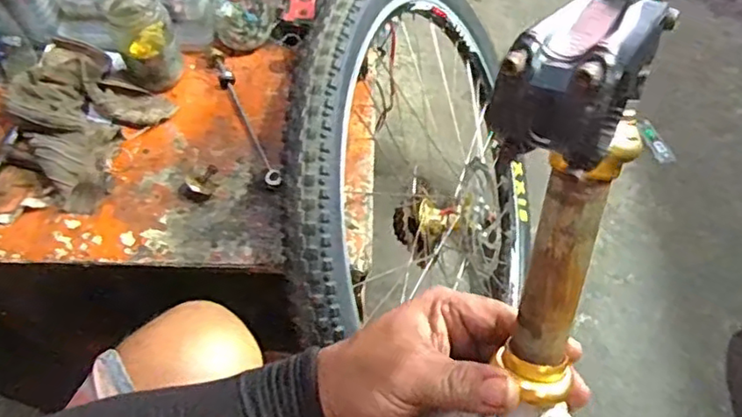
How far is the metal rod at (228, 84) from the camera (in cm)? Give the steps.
Edge pixels: (218, 58), (276, 187)
Real span ≈ 14.9 cm
Span in the image = √((276 − 218)² + (187 − 58)²) = 141 px
Focal length ≈ 620 px
Distance from the camera = focal length × real span / span in the image = 620 × 14.9 / 141 = 65.5 cm
